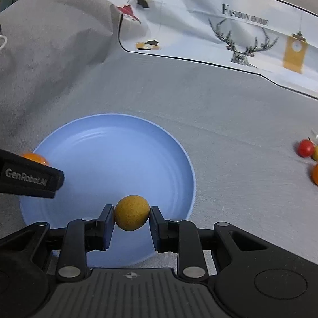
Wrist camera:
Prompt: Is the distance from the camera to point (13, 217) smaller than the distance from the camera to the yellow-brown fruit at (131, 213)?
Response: No.

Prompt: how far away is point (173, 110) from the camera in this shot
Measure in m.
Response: Looks like 0.337 meters.

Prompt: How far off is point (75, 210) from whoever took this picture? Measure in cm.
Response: It's roughly 21.6 centimeters from the lens.

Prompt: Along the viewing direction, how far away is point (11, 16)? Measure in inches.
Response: It's about 8.6 inches away.

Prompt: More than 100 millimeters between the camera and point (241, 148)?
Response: Yes.

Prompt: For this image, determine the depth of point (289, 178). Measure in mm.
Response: Close to 273 millimeters.

